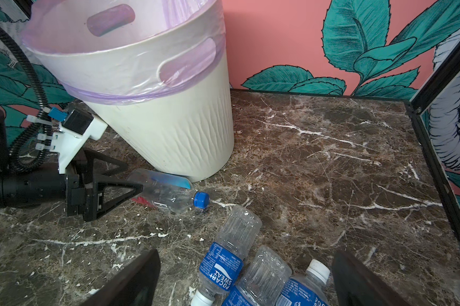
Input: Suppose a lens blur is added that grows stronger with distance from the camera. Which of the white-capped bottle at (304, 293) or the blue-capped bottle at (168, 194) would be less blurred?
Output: The white-capped bottle
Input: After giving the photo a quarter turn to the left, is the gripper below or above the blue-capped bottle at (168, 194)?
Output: Above
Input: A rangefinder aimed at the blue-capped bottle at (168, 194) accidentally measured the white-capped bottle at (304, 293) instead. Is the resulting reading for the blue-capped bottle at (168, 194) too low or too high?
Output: Too low
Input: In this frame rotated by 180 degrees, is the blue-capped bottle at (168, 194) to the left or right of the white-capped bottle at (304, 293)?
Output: Right
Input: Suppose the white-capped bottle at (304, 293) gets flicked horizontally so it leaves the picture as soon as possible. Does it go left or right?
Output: Right
